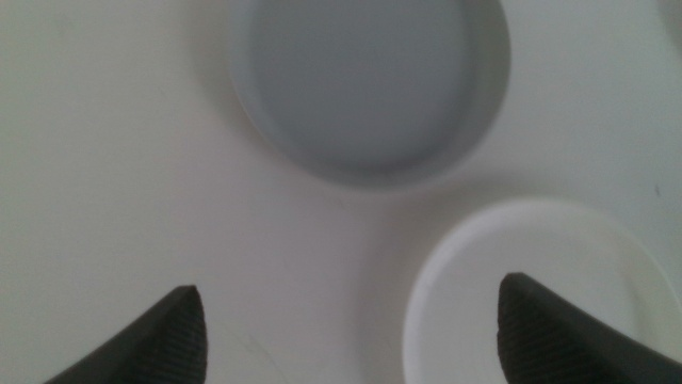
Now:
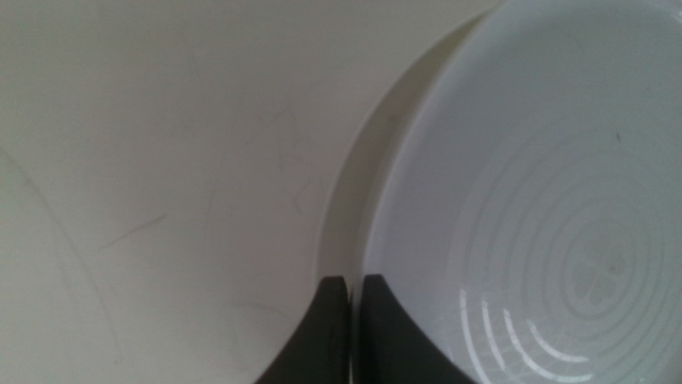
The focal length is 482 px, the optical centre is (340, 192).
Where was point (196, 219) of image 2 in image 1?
[333, 349]
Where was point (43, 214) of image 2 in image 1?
[267, 360]
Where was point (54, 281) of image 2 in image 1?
out of view
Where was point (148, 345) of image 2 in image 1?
out of view
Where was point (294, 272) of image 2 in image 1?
[386, 369]
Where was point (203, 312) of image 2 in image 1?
out of view
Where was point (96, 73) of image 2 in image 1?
[280, 290]
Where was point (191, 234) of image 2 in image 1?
[332, 357]
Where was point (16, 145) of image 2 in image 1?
[253, 330]
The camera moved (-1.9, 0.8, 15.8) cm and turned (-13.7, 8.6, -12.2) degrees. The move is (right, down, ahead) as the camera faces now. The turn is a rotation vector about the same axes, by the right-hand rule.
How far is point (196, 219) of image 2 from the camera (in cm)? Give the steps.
In image 1: (333, 349)
Lens distortion: small
Corrected for the turn = (333, 349) rotated by (13.7, -8.6, 12.2) degrees = (242, 218)
Disparity in x = 242 - 196 = 46 px
Pixels from centre = 242 - 340 = -98 px
Depth = (focal length · move right - pixels from centre · move ahead) / disparity = (482 · (-1.9) - (-98) · 15.8) / 46 = (-915.8 - (-1548.4)) / 46 = 632.6 / 46 = 13.8 cm
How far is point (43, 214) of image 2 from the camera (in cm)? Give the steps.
In image 1: (267, 360)
Lens distortion: small
Corrected for the turn = (267, 360) rotated by (13.7, -8.6, 12.2) degrees = (174, 217)
Disparity in x = 174 - 43 = 131 px
Pixels from centre = 174 - 340 = -166 px
Depth = (focal length · move right - pixels from centre · move ahead) / disparity = (482 · (-1.9) - (-166) · 15.8) / 131 = (-915.8 - (-2622.8)) / 131 = 1707 / 131 = 13.0 cm
